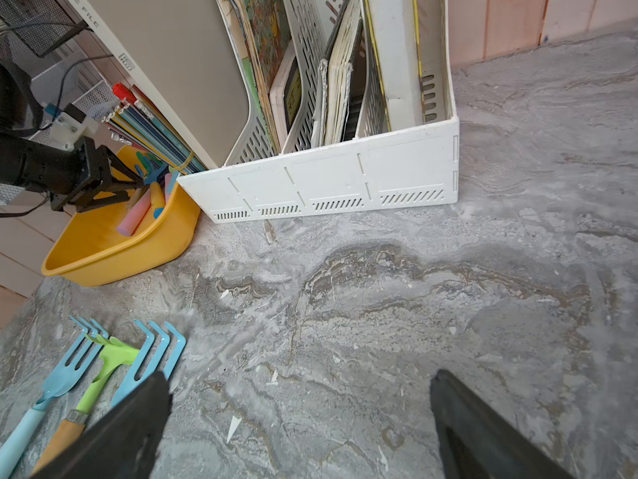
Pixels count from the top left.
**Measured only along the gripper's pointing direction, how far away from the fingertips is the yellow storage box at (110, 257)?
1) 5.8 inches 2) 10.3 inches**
2

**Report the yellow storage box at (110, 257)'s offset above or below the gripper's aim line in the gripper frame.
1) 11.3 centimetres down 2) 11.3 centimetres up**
1

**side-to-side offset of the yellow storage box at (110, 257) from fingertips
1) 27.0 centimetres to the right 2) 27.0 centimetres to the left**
2

